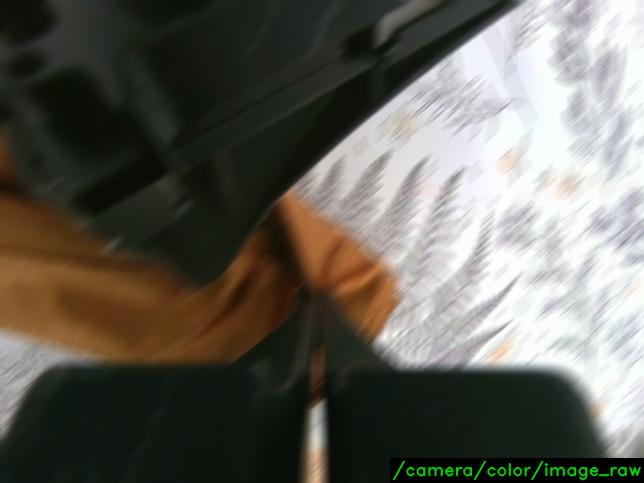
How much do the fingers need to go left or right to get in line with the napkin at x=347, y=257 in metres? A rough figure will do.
0.01 m right.
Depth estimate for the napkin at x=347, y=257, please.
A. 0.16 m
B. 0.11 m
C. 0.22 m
A.
